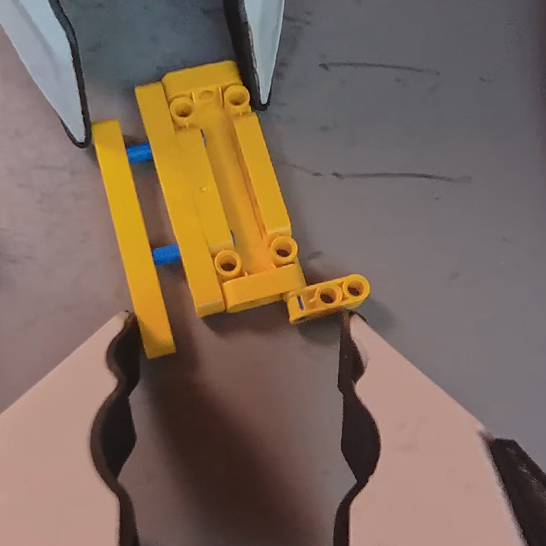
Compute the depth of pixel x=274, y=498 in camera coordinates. The depth of pixel x=274, y=498 is 139 mm.
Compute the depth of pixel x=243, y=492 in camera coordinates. The depth of pixel x=243, y=492 is 139 mm.
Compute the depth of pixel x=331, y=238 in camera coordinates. The depth of pixel x=331, y=238 is 168 mm.
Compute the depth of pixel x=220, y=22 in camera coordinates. The depth of pixel x=220, y=22 is 190 mm.
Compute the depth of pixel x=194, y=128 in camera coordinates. The depth of pixel x=194, y=128 is 169 mm.
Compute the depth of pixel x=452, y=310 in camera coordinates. The depth of pixel x=452, y=310 is 163 mm.
